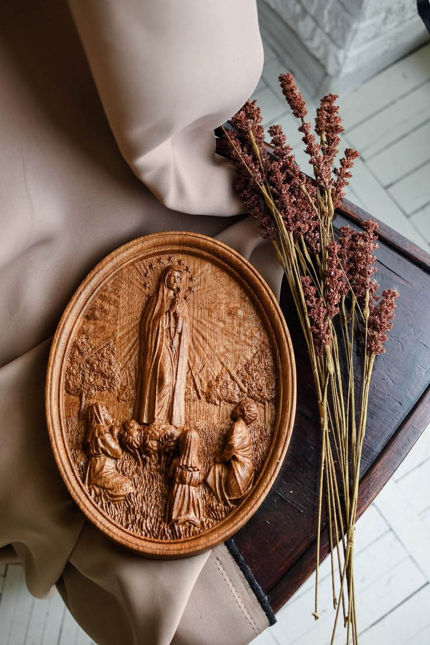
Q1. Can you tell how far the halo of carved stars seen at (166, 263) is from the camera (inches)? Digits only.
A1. 27.6

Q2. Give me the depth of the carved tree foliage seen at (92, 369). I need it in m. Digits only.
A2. 0.672

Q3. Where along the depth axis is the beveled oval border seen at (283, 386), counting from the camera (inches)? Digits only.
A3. 26.4

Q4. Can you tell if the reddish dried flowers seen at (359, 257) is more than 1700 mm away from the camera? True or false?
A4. False

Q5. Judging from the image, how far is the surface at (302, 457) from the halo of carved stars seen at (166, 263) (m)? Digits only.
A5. 0.205

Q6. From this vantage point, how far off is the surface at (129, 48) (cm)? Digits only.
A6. 59.8

